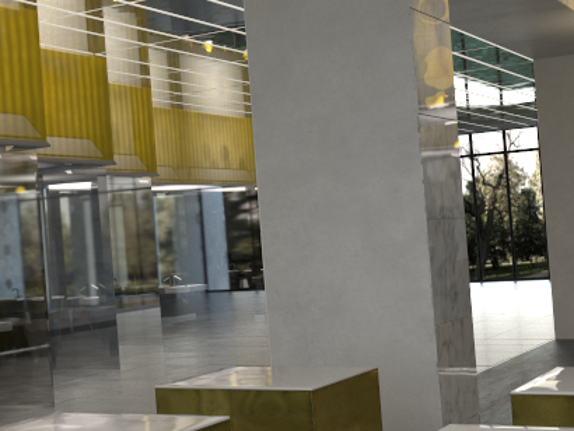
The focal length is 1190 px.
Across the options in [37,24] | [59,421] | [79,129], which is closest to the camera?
[59,421]

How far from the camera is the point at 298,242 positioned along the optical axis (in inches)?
499

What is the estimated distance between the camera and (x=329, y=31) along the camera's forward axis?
1254 centimetres

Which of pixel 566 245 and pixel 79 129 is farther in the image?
pixel 566 245

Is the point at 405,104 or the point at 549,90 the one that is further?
the point at 549,90

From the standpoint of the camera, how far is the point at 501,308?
35317 mm

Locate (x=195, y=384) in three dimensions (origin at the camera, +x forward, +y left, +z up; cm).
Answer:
(987, 72, -136)

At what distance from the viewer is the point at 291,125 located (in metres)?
12.7

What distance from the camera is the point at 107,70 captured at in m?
22.8

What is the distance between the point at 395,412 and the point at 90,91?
11528 millimetres

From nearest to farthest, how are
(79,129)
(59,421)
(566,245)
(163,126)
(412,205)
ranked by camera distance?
(59,421), (412,205), (79,129), (566,245), (163,126)

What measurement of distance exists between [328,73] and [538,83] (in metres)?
13.8

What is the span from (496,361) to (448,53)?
9.48 m

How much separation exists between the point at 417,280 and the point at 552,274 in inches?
546

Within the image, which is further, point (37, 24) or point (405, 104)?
point (37, 24)

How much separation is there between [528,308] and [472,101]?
7.04 metres

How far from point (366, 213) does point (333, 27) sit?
1.85 metres

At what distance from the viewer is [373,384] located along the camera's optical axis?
10638 millimetres

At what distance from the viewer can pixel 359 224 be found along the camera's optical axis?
12452 mm

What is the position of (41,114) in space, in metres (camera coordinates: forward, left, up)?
(17.56, 3.49, 1.52)

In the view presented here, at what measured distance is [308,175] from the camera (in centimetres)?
1263

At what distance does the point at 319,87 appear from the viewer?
41.3ft

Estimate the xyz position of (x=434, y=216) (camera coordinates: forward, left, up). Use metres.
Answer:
(12.49, -1.32, -0.01)
